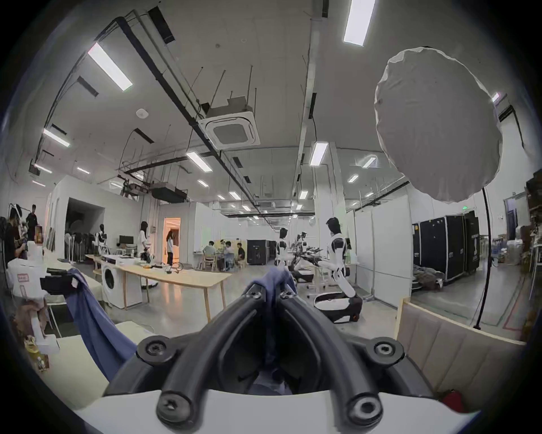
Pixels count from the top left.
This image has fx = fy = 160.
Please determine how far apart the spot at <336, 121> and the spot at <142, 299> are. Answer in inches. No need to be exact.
285in
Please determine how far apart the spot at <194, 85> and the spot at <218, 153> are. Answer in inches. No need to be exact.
87in
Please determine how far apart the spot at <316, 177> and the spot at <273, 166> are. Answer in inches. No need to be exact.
103in
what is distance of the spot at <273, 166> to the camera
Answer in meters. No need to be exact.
7.73m
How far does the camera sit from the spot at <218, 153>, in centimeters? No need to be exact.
444cm
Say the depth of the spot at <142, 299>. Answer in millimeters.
2208mm
